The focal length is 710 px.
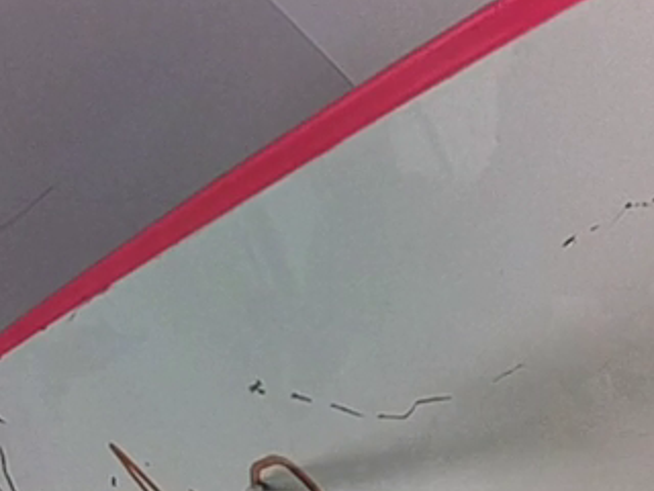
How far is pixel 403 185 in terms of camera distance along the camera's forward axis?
4.22 inches

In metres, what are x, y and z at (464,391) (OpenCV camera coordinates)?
(0.025, 0.026, 0.122)

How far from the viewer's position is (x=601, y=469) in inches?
4.66

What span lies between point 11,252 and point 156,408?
52.8cm

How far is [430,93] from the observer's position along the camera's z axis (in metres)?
0.098

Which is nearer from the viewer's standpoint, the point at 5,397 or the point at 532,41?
the point at 532,41

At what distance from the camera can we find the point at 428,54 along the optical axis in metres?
0.094

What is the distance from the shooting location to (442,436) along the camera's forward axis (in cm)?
13.0

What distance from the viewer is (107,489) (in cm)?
19.3

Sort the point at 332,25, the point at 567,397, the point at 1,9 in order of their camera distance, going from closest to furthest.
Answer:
the point at 567,397, the point at 1,9, the point at 332,25

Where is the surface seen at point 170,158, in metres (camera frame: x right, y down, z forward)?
(-0.162, -0.091, 0.717)

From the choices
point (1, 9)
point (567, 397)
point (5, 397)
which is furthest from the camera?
point (1, 9)

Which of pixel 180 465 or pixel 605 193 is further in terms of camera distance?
pixel 180 465

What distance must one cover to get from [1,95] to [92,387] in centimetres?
53.9

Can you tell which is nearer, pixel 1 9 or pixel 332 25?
pixel 1 9

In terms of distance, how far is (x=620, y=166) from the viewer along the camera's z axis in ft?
0.304

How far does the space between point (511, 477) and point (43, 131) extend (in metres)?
0.617

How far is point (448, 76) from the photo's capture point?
0.313 feet

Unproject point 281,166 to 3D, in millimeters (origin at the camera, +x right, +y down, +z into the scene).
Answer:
(-7, -13, 114)

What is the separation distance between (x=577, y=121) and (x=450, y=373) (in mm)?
51

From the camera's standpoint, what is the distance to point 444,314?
0.116 m

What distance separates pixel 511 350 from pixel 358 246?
0.102 ft

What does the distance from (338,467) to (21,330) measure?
90 mm
